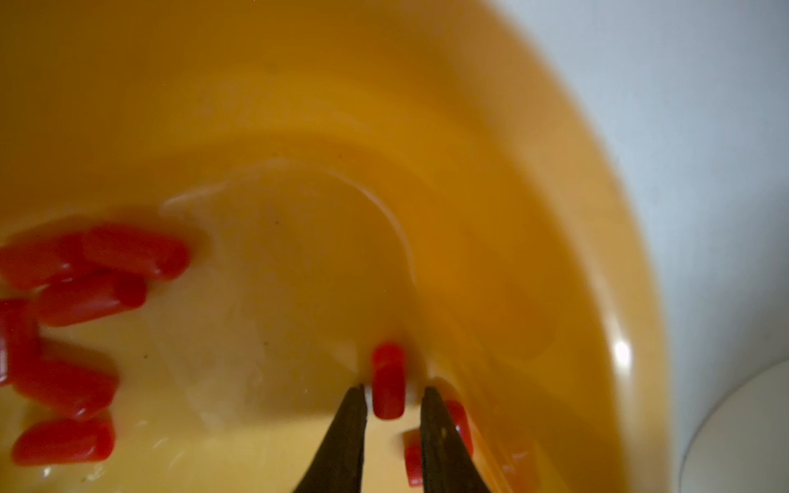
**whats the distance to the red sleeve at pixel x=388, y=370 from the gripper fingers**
1.4 centimeters

